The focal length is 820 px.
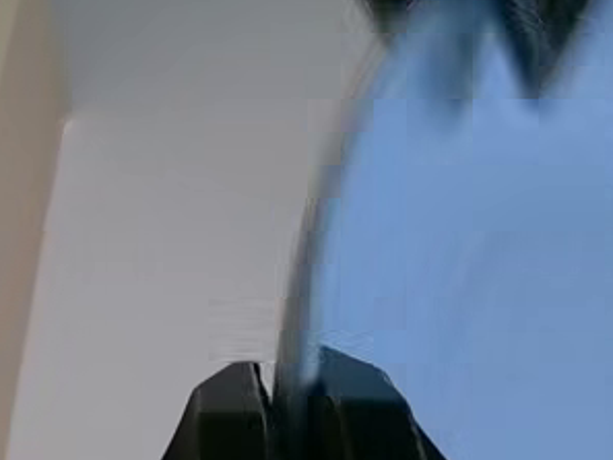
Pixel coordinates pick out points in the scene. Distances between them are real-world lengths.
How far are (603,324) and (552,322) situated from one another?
0.013 meters

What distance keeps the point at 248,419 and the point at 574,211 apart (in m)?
0.092

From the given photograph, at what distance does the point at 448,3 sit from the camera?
4.57 inches

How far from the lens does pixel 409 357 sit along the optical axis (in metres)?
0.120

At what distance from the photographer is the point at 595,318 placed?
0.146 m

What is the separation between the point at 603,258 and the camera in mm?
151

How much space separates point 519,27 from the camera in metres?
0.121

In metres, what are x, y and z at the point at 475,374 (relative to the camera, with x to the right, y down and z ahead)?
(0.026, 0.022, 0.128)

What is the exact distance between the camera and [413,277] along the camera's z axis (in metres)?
0.123

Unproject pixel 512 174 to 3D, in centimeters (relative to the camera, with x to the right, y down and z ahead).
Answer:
(3.3, -0.9, 14.0)

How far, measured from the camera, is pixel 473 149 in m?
0.134

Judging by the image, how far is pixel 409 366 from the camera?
120mm

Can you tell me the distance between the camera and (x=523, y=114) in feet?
0.468

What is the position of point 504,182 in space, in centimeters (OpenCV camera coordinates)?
(3.1, -0.7, 13.8)
